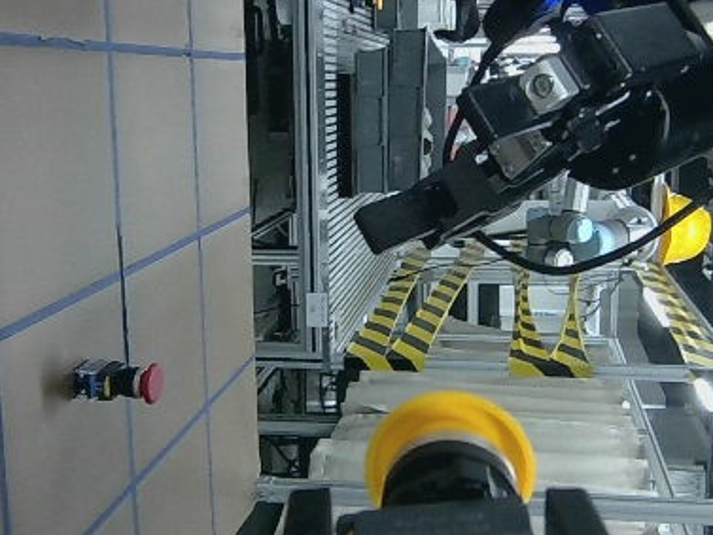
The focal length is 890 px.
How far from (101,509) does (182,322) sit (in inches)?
10.97

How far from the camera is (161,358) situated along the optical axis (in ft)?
3.50

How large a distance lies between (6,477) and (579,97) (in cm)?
58.7

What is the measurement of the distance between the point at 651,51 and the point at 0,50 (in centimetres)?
53.5

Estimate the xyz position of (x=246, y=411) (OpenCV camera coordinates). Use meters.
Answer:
(-0.174, 0.227, 1.425)

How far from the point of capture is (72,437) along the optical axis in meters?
0.86

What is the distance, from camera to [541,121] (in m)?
0.38

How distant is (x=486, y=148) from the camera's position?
0.39 meters

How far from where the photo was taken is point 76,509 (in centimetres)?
87.0

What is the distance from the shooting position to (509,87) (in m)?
0.39

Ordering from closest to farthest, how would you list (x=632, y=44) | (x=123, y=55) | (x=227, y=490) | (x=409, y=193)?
(x=632, y=44), (x=409, y=193), (x=123, y=55), (x=227, y=490)

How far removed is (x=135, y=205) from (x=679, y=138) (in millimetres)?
694

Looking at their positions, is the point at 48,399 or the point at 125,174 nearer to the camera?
the point at 48,399

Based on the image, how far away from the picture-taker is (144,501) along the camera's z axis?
40.68 inches

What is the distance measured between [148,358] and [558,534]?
93.2 centimetres

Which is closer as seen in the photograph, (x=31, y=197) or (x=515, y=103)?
(x=515, y=103)

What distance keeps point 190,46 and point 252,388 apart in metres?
0.57

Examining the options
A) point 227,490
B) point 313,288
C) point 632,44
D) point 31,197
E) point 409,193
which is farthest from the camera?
point 313,288

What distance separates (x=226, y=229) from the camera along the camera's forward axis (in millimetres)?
1285

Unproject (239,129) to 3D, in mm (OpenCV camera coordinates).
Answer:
(-177, -209, 1331)

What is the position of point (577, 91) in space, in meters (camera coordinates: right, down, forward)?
(0.097, -0.077, 0.381)

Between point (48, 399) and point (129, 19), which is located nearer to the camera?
point (48, 399)

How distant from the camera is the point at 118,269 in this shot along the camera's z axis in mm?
941
